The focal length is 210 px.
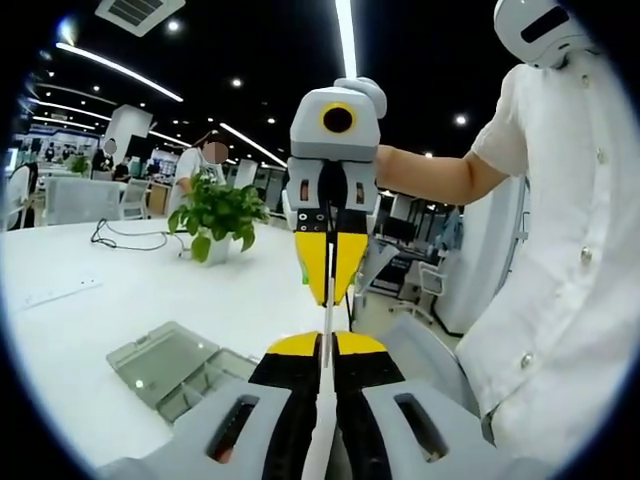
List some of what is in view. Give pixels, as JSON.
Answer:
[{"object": "white shirt", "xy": [560, 260]}]

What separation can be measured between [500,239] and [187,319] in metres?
2.525

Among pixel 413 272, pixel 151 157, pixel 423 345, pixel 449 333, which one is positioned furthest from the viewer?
pixel 151 157

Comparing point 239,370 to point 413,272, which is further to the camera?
point 413,272

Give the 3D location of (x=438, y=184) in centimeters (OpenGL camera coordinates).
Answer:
(18.4, 8.8, -29.8)

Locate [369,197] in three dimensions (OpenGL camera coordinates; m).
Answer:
(0.035, 0.032, -0.160)

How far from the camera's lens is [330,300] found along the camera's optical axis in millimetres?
119

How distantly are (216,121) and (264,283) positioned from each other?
5160 mm

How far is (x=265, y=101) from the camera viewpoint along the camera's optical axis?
11.071 feet

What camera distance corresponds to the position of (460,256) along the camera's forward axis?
2281mm

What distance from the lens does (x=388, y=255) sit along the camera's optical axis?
139.5 cm

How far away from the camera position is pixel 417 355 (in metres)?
0.246

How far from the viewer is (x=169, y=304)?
357 millimetres

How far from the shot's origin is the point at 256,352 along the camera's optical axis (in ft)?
1.090

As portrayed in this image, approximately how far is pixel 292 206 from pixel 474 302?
100.24 inches

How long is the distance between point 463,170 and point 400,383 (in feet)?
1.210

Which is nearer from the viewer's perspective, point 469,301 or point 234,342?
point 234,342

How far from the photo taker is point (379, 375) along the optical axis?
0.064 m
